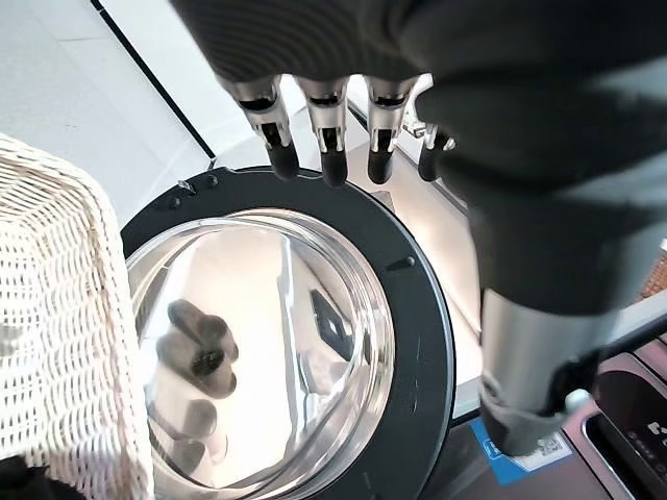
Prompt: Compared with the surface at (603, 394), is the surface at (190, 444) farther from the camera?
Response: no

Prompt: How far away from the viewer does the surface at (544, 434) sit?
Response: approximately 8.2 cm

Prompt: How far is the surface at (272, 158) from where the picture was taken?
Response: approximately 16.2 cm

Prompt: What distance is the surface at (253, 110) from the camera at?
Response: approximately 12.3 cm

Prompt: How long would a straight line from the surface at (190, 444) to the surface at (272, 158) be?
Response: approximately 26.3 cm

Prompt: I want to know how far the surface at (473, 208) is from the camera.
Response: approximately 6.5 cm

